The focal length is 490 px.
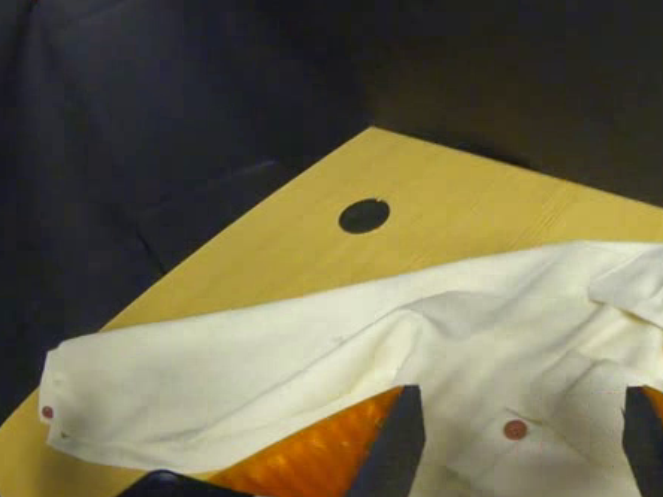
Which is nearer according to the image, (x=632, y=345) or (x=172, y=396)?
(x=632, y=345)

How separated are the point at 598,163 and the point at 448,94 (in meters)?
0.16

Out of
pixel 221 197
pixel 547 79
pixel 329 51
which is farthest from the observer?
pixel 221 197

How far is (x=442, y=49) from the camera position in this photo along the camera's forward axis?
14.53 inches

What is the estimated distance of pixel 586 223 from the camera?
380 mm

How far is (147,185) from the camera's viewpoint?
57.7 centimetres

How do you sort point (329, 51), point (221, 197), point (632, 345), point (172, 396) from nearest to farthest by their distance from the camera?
point (632, 345) < point (172, 396) < point (329, 51) < point (221, 197)

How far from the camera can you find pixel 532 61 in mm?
322

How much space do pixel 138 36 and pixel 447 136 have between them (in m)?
0.39

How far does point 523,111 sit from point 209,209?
0.43m

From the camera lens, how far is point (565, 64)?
30.3cm

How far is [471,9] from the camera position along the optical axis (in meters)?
0.31

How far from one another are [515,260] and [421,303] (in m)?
0.09

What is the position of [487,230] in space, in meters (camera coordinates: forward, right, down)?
(0.415, 0.140, -0.018)

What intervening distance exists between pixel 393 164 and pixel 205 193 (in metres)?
0.27

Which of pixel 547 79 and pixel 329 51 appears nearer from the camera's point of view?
pixel 547 79

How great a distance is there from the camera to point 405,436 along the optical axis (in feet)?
0.44

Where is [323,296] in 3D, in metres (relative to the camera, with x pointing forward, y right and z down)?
(0.404, -0.008, 0.045)

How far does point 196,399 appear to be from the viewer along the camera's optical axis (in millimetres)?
378

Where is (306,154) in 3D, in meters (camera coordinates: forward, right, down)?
(0.633, -0.037, -0.138)

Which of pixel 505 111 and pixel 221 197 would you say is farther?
pixel 221 197

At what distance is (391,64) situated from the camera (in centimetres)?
42.5

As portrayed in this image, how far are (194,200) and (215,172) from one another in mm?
51
